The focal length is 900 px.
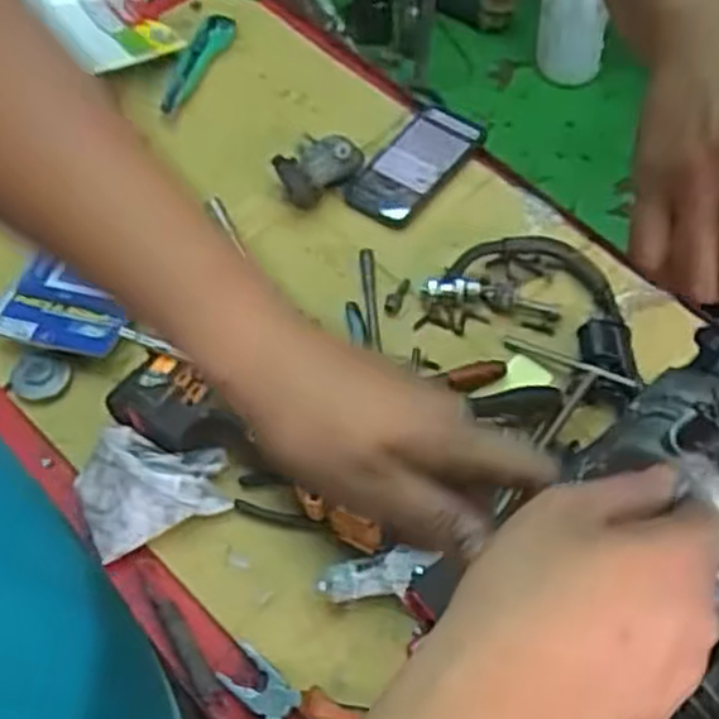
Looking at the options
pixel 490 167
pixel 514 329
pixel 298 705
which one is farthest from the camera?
pixel 490 167

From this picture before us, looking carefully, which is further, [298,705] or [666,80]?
[298,705]

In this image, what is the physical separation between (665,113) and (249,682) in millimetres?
519

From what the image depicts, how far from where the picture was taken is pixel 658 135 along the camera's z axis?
1.253 feet

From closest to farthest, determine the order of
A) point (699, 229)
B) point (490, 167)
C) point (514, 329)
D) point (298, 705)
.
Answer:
point (699, 229), point (298, 705), point (514, 329), point (490, 167)

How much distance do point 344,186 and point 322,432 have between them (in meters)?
0.686

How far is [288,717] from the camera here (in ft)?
2.177

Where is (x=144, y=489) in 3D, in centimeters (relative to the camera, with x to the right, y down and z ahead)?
(-17.9, 11.2, 75.8)

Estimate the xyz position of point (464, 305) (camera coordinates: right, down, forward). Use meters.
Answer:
(0.105, -0.050, 0.903)

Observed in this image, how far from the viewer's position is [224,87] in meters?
1.172

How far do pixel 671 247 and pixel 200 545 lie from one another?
52.3 centimetres

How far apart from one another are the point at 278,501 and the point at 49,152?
0.463 m

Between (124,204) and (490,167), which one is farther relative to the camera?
(490,167)

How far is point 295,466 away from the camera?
0.368 meters

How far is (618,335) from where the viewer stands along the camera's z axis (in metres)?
0.840

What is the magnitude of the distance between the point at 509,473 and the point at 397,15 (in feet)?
7.283

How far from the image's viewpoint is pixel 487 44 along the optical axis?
241.4 cm

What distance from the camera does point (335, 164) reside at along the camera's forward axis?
1.002m

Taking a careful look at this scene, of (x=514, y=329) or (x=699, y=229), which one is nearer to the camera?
(x=699, y=229)

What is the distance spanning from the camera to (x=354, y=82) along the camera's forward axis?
1.125 meters

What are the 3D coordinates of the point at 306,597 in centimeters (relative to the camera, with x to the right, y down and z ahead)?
(-4.5, 20.1, 73.9)

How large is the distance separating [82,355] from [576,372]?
1.532 ft

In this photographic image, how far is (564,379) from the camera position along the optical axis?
837 mm
